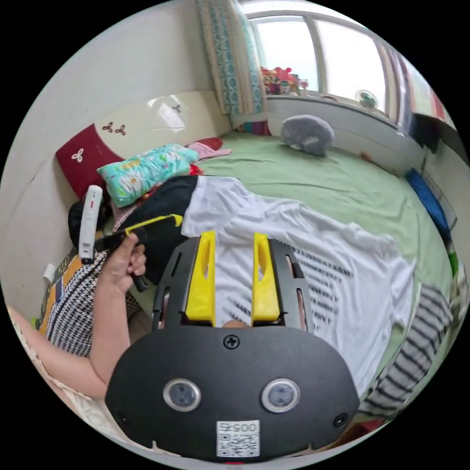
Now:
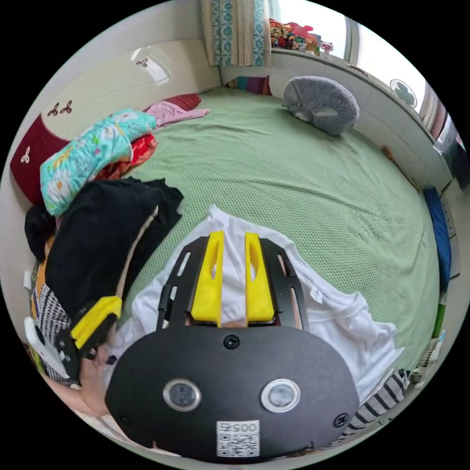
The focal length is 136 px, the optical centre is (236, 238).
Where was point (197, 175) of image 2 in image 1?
[242, 183]
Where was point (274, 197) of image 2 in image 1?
[289, 189]
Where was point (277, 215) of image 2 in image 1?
[293, 195]
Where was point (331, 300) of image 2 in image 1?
[336, 225]
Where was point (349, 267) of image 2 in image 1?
[342, 213]
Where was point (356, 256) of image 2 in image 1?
[345, 209]
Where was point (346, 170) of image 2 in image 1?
[331, 174]
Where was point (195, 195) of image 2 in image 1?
hidden
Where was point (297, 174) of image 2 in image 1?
[300, 178]
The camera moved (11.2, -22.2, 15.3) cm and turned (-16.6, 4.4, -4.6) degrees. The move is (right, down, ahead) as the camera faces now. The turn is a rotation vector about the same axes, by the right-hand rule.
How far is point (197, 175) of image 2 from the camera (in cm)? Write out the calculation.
Same point in image 1: (242, 183)
Lens distortion: too large to triangulate
Depth by eye ≈ 31.8 cm
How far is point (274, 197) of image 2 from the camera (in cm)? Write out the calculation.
Same point in image 1: (289, 189)
Lens distortion: too large to triangulate
Depth by eye ≈ 28.6 cm
